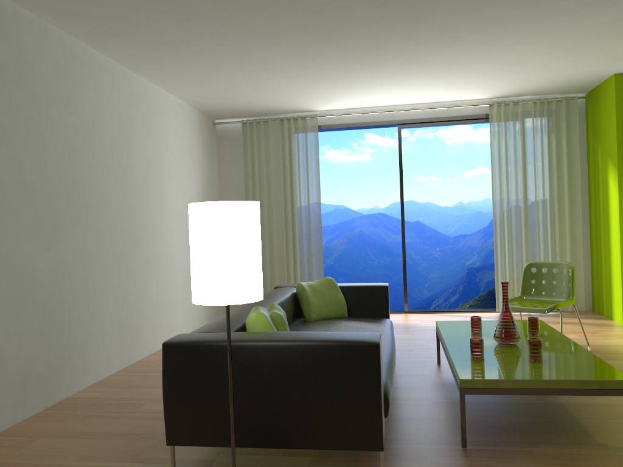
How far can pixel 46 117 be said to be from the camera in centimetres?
371

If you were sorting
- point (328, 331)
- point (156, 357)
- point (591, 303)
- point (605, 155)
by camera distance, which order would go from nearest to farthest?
point (328, 331)
point (156, 357)
point (605, 155)
point (591, 303)

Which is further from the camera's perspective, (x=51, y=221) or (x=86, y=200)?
(x=86, y=200)

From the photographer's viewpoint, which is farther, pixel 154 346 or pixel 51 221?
pixel 154 346

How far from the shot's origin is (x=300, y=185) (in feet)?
22.9

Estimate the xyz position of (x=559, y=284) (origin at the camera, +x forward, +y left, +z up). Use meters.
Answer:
(4.71, -2.16, -0.44)

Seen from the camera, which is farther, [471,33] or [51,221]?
[471,33]

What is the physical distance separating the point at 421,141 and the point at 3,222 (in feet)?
35.6

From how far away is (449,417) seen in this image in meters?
3.14

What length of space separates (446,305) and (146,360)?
30.5 feet

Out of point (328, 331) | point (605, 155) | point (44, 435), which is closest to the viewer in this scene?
point (44, 435)

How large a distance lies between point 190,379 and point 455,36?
3.40 m

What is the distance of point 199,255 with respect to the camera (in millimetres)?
2071

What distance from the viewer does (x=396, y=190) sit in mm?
13024

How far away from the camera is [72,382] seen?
388cm

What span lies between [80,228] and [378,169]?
9725 millimetres

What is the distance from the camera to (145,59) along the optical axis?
462 cm

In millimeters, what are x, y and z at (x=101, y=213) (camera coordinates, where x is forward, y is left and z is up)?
(4347, 1694, 164)

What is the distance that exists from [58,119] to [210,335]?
2.22 m

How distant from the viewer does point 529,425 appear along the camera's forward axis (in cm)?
297

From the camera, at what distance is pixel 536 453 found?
260 cm

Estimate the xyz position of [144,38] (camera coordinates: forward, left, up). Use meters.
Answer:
(4.12, 1.28, 1.49)

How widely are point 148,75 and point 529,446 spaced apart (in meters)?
4.39
